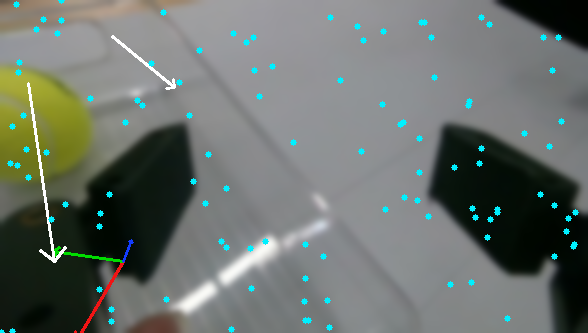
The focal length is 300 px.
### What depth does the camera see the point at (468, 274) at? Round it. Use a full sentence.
Along the camera's viewing axis, the point at (468, 274) is 21 centimetres out.

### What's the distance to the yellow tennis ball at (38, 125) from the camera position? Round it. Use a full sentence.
The yellow tennis ball at (38, 125) lies at roughly 16 centimetres from the camera.

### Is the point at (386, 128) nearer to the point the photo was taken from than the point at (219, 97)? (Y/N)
N

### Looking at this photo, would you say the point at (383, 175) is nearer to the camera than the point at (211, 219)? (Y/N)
N

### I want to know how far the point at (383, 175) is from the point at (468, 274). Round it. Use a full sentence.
The distance separating the point at (383, 175) and the point at (468, 274) is roughly 9 centimetres.

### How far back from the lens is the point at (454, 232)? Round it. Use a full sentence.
Looking through the camera, the point at (454, 232) is about 23 centimetres away.

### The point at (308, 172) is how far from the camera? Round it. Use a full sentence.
The camera sees the point at (308, 172) at a depth of 23 centimetres.

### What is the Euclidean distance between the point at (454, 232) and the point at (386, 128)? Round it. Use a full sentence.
The real-world distance between the point at (454, 232) and the point at (386, 128) is approximately 11 centimetres.

